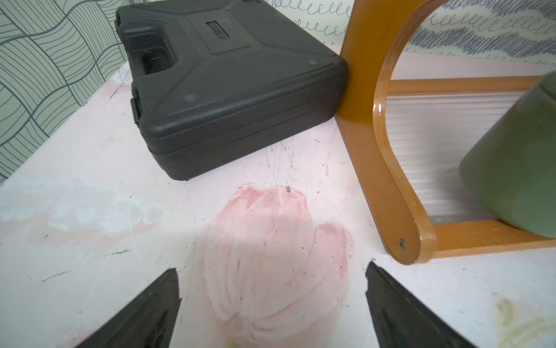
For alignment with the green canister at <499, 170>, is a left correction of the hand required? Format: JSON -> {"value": false}
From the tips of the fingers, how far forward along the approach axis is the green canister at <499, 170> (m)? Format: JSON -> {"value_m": 0.052}
